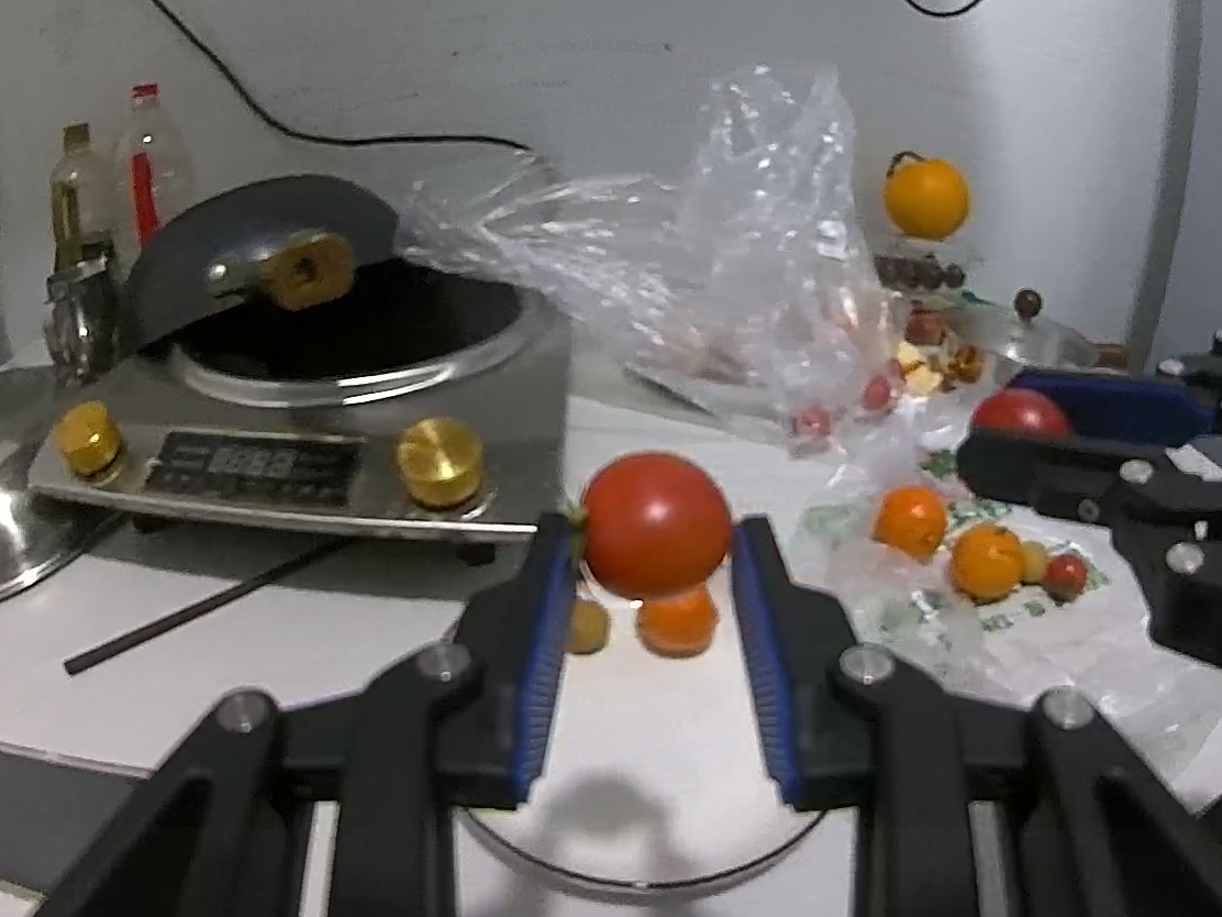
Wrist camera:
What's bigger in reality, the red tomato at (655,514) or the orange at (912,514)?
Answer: orange
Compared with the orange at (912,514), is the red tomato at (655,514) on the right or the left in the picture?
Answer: left
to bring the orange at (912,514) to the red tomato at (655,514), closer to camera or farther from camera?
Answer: closer
